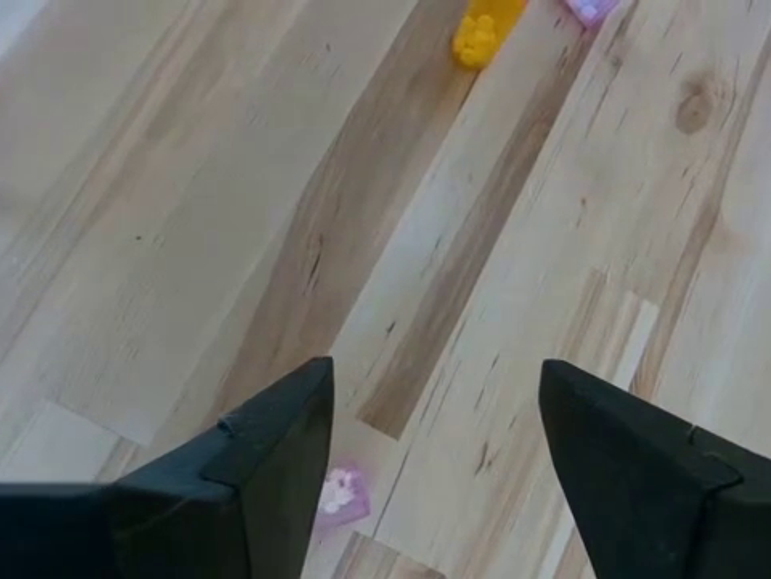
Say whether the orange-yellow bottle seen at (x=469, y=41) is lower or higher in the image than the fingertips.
higher

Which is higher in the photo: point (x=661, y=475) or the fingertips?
the fingertips

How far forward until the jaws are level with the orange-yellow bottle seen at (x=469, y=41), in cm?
17.6 centimeters

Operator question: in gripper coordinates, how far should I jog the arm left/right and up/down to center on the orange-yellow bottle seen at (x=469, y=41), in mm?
right: 22 millimeters; up: 84 millimeters

